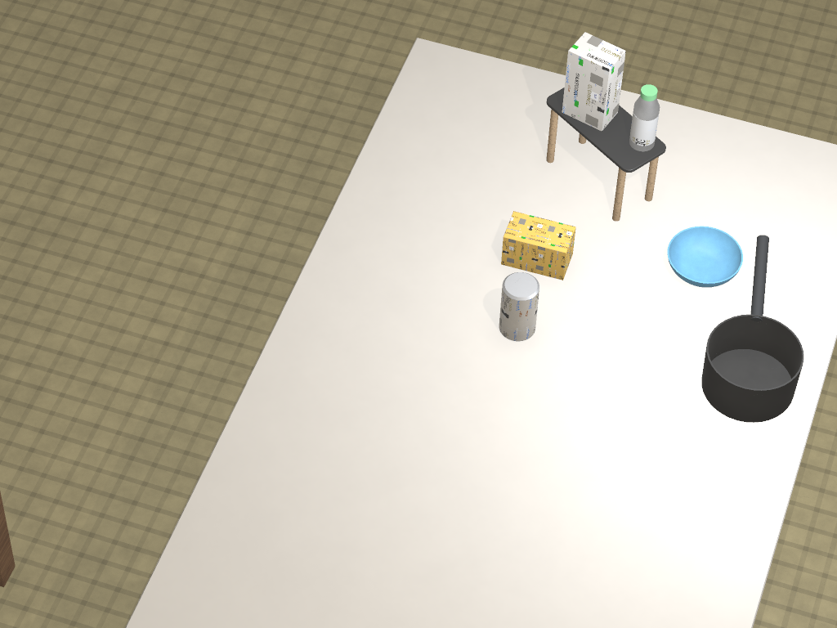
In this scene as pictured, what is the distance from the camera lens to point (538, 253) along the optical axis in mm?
4221

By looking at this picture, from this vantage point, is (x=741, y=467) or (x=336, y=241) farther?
(x=336, y=241)

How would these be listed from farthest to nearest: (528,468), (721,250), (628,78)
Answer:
(628,78)
(721,250)
(528,468)

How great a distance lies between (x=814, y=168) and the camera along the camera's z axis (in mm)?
4450

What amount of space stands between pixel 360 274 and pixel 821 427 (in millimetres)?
1182

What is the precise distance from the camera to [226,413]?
15.945ft

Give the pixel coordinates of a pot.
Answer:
(752,358)

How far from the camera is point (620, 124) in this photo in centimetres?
429.9

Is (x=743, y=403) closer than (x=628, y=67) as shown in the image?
Yes

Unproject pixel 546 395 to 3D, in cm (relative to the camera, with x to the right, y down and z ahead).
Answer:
(22.6, 14.4, 408.5)

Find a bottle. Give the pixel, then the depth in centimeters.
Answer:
[645, 119], 419.2 centimeters

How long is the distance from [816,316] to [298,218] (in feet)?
4.678

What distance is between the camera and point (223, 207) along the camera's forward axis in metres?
5.229

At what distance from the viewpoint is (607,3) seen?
568.6 cm

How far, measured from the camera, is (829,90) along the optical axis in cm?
551.3

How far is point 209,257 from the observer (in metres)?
5.134

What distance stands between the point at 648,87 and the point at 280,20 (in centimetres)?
165.8

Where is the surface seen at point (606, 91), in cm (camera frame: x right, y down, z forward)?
(34.1, -40.3, 420.7)

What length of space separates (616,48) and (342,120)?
132.9cm
